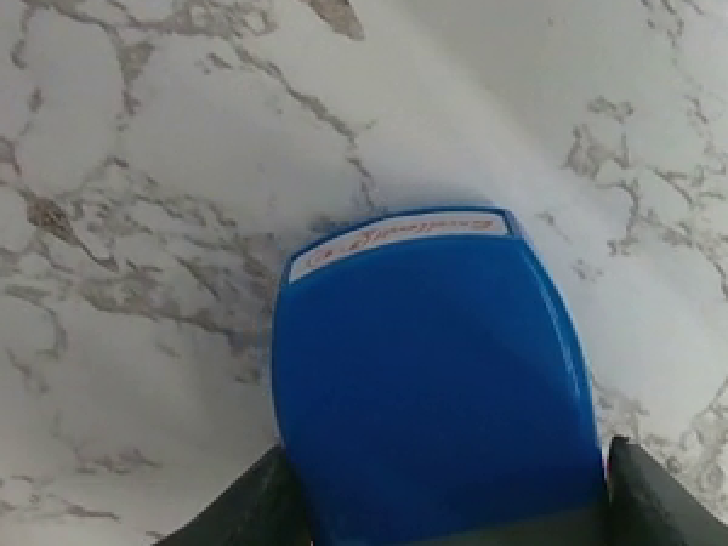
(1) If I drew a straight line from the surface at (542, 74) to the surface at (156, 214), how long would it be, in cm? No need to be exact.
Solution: It's about 6 cm.
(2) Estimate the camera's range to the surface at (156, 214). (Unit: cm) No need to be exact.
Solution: 14 cm, roughly.
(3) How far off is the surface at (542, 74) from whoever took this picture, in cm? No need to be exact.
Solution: 13 cm.
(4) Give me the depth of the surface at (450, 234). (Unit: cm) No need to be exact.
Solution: Approximately 12 cm.
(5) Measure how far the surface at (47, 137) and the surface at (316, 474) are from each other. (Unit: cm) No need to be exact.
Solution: Straight line: 6 cm.
